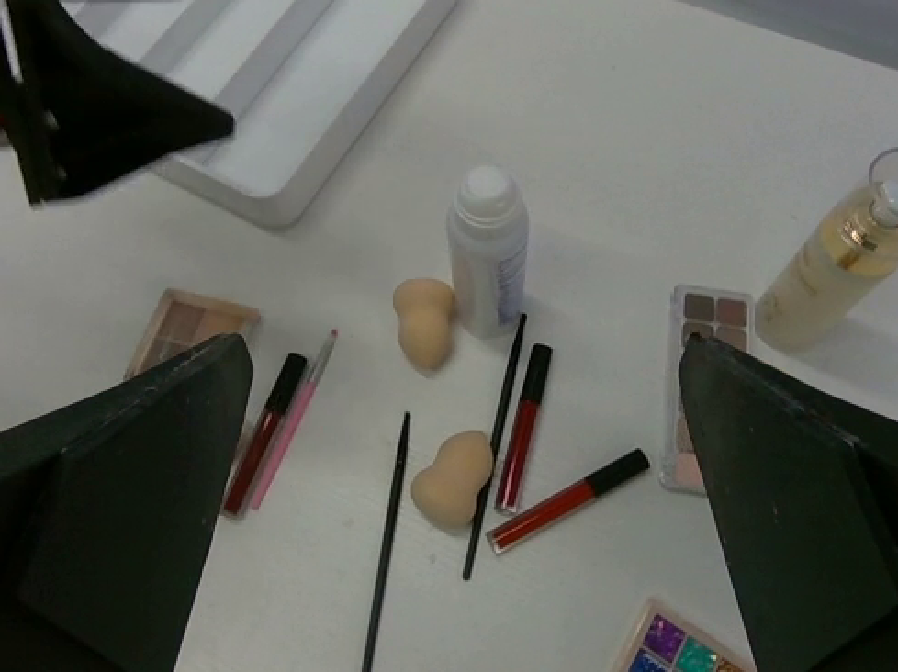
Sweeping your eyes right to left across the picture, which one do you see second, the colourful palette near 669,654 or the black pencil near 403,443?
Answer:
The black pencil
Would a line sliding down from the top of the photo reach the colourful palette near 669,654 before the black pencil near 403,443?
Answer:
No
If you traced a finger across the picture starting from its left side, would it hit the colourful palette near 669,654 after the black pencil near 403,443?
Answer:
Yes
